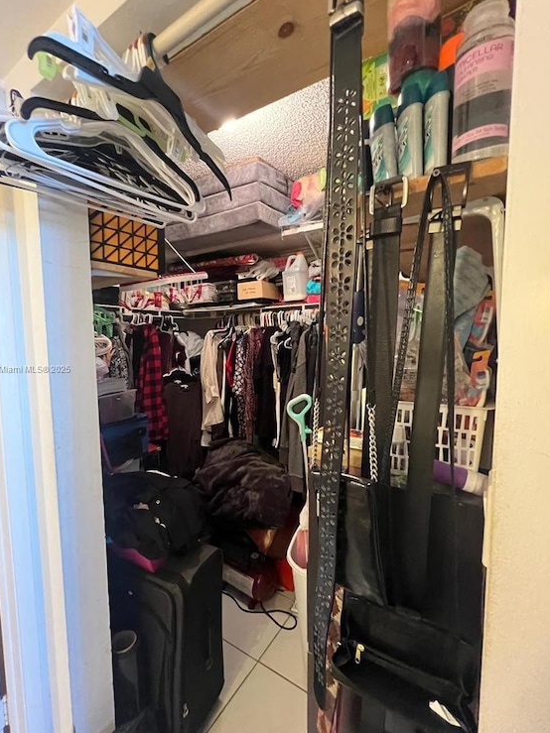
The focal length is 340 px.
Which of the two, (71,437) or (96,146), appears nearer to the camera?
(96,146)

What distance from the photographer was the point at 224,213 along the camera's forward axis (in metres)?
1.88

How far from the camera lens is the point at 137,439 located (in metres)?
1.46

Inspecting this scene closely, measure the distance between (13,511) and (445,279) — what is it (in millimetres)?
1032

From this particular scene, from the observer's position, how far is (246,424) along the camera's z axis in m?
2.22

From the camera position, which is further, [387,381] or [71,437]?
[71,437]

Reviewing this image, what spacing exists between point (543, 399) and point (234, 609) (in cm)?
187

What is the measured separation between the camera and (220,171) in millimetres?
699

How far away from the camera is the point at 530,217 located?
1.13 ft

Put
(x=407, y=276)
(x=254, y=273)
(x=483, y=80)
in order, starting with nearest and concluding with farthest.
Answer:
(x=483, y=80)
(x=407, y=276)
(x=254, y=273)

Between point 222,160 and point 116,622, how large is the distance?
1.39 meters

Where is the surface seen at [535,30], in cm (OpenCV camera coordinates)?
(24, -32, 34)

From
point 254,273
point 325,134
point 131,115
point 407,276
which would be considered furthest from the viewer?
point 254,273

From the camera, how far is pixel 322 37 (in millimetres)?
647

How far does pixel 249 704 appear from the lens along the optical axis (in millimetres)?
1251

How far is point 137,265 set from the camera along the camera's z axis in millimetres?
954

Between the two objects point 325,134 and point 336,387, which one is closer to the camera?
point 336,387

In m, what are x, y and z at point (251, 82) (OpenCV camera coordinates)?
(-0.05, -0.63, 0.76)

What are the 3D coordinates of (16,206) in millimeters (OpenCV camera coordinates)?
(-602, -370, 768)

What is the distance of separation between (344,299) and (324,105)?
1222mm

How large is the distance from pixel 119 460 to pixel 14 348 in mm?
767

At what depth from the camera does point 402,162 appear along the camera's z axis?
54cm

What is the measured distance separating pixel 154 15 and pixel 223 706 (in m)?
1.97
